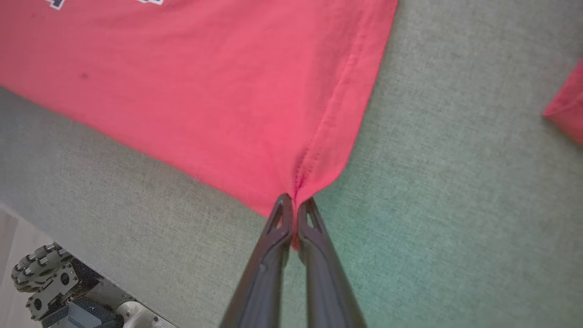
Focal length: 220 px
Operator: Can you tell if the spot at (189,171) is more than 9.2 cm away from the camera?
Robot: Yes
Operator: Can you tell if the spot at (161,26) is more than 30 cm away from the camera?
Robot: No
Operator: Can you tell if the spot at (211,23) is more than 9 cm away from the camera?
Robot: Yes
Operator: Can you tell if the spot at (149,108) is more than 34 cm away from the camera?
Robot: No
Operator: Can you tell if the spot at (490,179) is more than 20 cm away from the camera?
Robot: No
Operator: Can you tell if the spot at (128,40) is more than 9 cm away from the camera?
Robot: Yes
